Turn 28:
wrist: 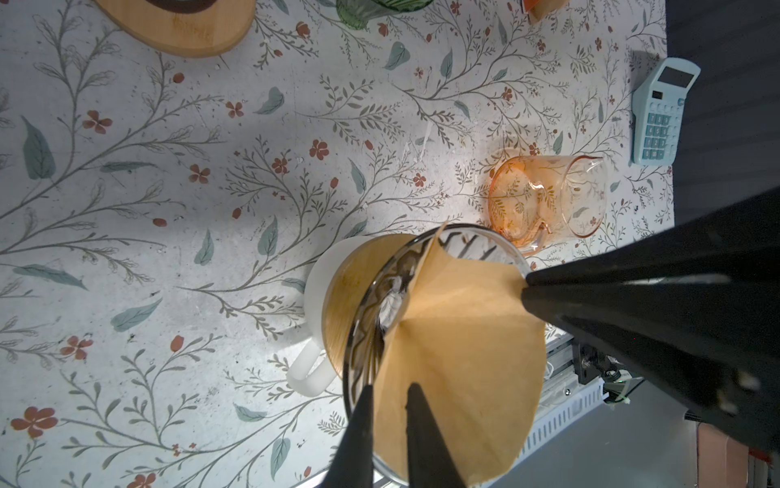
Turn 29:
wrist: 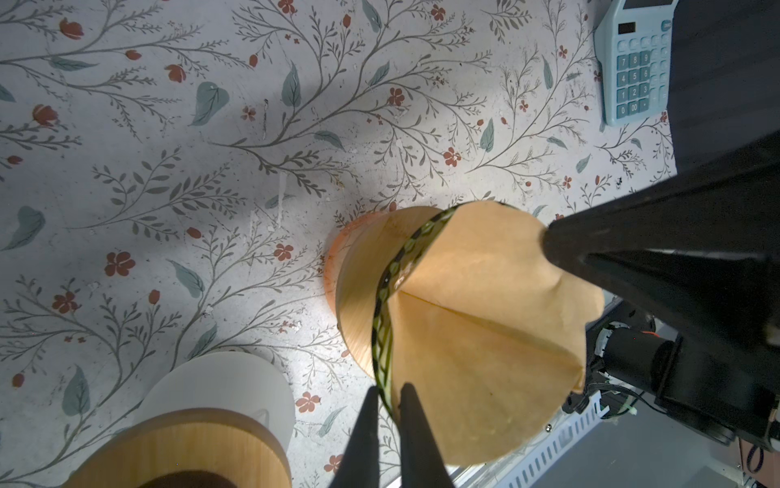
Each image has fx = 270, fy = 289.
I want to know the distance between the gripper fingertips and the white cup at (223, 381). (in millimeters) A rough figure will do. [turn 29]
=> 124
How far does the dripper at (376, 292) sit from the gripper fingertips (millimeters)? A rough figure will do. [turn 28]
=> 36
